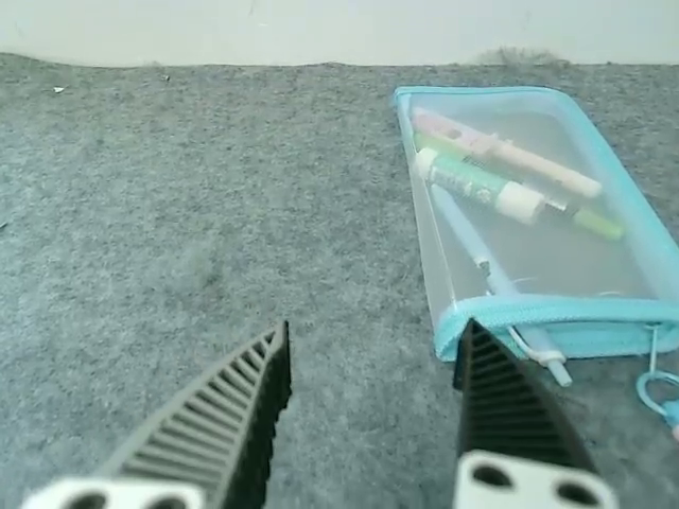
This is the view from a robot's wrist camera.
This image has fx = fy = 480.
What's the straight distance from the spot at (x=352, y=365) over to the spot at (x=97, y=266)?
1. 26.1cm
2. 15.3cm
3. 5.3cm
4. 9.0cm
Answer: 2
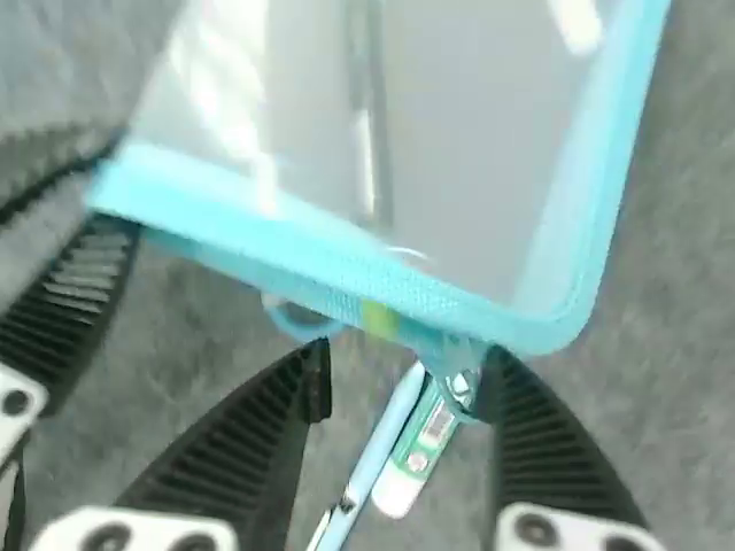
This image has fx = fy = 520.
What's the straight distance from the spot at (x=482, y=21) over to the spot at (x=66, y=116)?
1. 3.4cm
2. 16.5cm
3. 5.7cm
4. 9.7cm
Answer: 2
